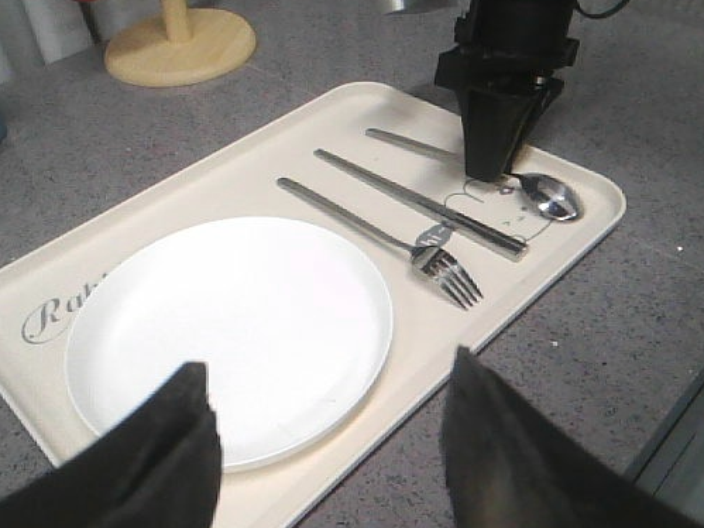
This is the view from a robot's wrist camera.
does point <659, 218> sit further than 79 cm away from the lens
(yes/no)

No

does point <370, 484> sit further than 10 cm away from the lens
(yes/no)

Yes

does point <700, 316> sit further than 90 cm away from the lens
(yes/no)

No

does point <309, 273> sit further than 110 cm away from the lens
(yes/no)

No

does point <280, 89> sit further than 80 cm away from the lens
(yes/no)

No

